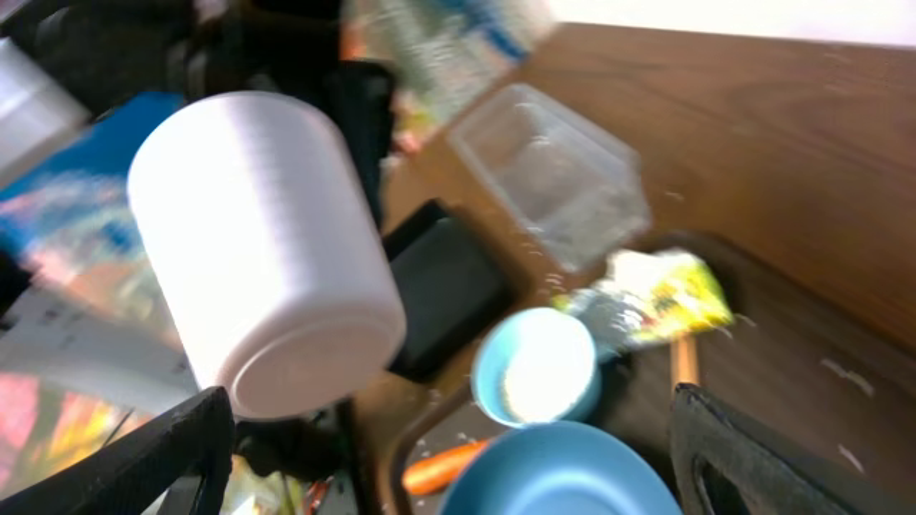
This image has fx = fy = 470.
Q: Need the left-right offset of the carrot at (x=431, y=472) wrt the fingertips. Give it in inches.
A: Around 1 inch left.
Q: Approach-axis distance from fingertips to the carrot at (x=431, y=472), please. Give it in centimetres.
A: Something like 25 centimetres.
